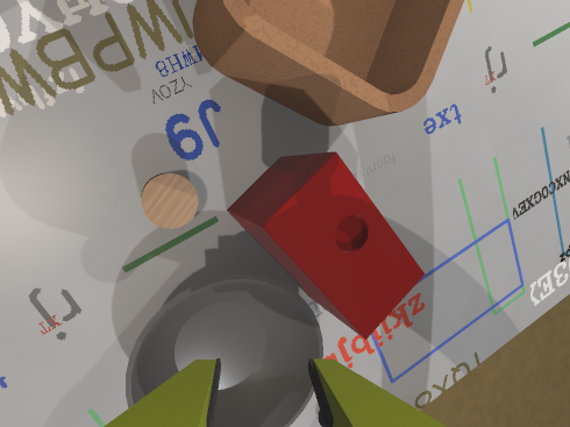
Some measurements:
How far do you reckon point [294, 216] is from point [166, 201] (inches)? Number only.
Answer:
3
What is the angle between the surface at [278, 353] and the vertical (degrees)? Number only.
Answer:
51
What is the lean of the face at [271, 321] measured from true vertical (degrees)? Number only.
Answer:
55
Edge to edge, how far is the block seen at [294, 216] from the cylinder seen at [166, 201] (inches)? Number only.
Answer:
1
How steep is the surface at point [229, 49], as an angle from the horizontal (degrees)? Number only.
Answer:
90
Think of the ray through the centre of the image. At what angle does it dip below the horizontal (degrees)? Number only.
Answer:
66
